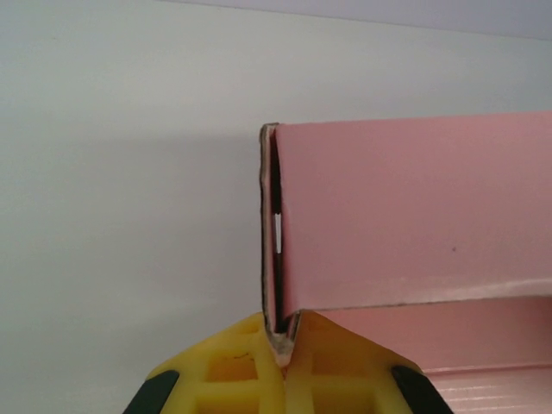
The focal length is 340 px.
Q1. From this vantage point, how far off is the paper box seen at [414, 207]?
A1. It's 7.5 cm away.

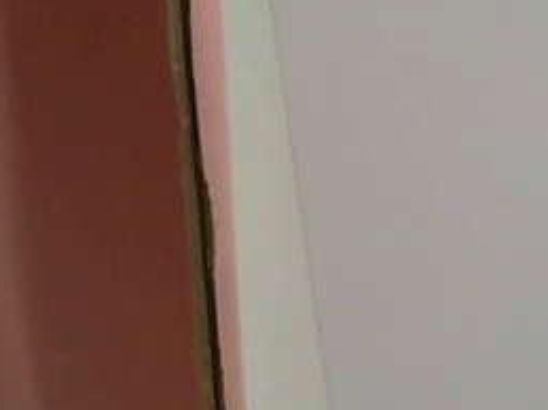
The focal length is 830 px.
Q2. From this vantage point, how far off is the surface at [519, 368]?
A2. It's 47.5 cm away.

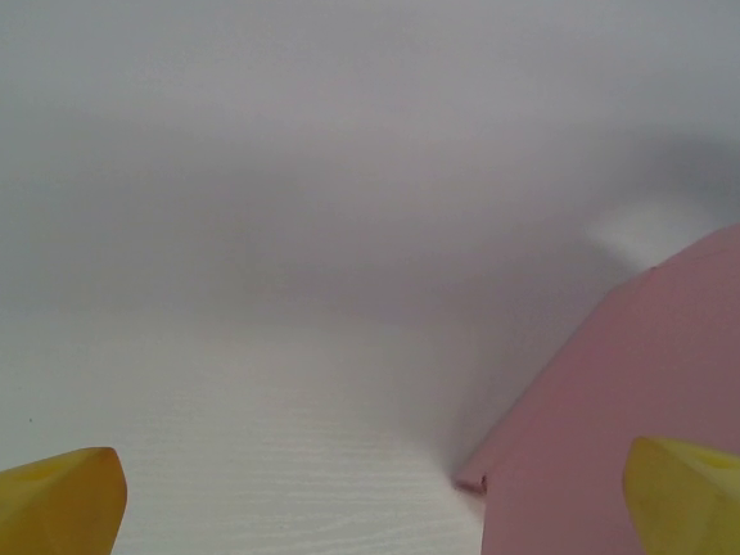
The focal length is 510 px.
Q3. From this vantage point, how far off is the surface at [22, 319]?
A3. It's 22.0 cm away.

